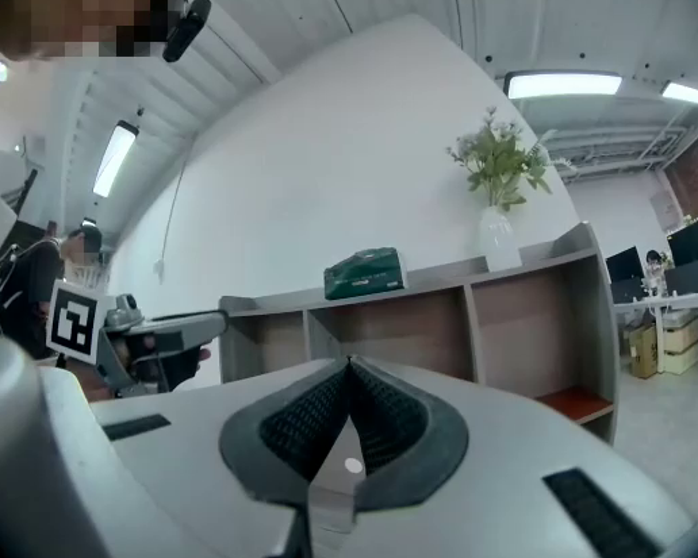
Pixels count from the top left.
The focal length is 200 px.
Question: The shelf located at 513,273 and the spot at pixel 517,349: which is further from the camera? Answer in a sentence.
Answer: Comparing how far the shelf located at 513,273 and the spot at pixel 517,349 are from the camera, the farther is the spot at pixel 517,349.

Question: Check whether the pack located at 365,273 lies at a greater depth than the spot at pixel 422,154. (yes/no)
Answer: no

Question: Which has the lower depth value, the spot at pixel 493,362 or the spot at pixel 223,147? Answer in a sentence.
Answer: For the spot at pixel 493,362 versus the spot at pixel 223,147, closer to the camera is the spot at pixel 493,362.

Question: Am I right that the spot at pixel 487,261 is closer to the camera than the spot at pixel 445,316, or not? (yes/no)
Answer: yes

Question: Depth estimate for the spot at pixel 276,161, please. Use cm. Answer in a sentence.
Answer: Seen from the camera, the spot at pixel 276,161 lies at a depth of 75.8 centimetres.

